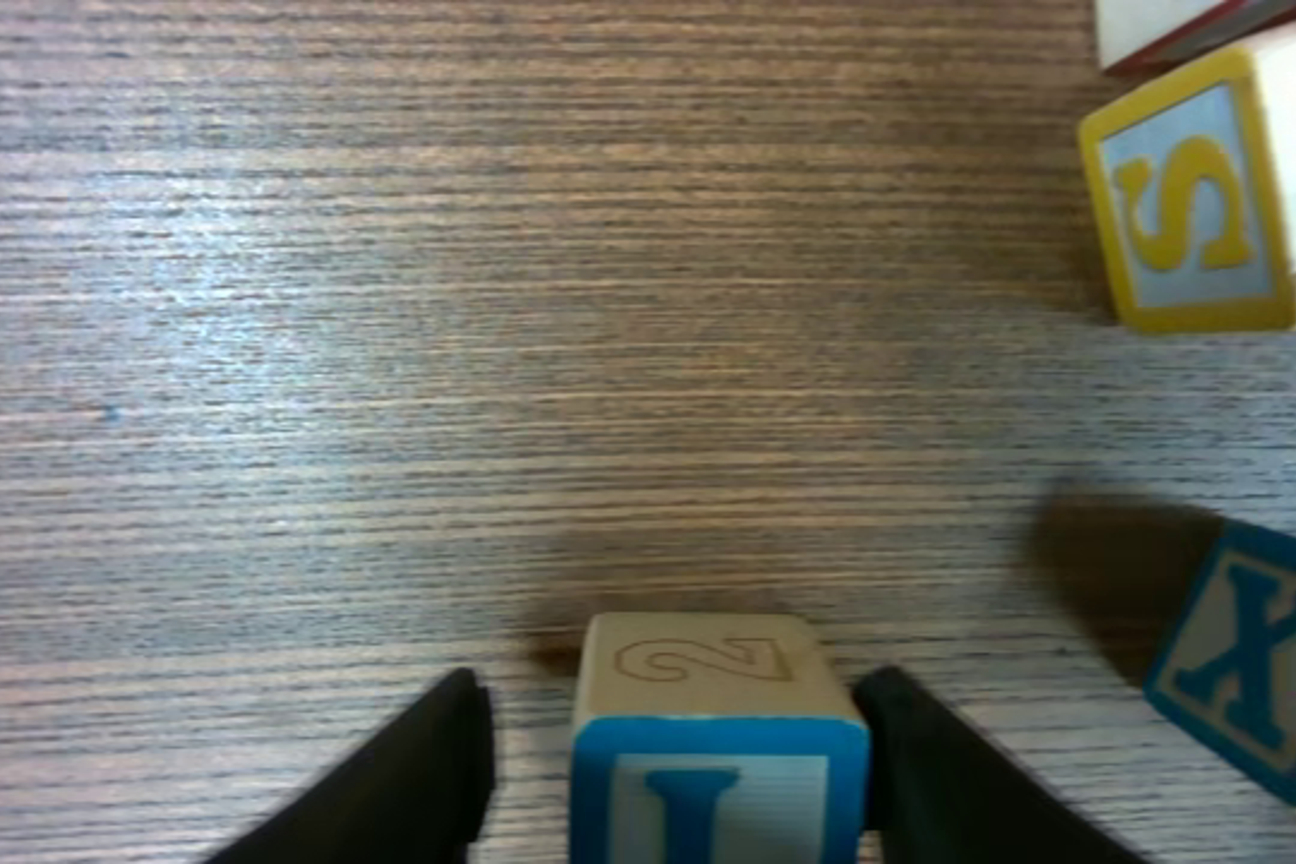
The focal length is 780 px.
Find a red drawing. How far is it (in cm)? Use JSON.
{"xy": [651, 661], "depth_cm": 9.3}
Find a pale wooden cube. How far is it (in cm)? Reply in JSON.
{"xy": [721, 733], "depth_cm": 8.0}
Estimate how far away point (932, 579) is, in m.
0.113
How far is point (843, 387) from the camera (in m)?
0.109
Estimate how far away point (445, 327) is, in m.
0.105
